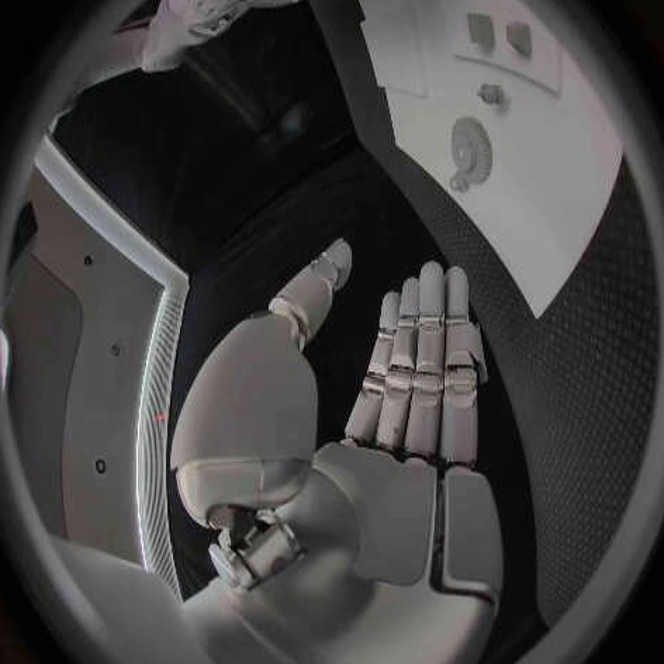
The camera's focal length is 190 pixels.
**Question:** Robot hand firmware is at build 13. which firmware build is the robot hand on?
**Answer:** build 13

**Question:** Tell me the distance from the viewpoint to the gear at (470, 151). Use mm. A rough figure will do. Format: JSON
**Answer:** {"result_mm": 124}

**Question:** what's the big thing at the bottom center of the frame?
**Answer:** That's a robotic hand with jointed fingers.

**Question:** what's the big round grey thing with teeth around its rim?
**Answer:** a gear

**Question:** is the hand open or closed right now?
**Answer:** It's open, with the fingers extended and nothing held.

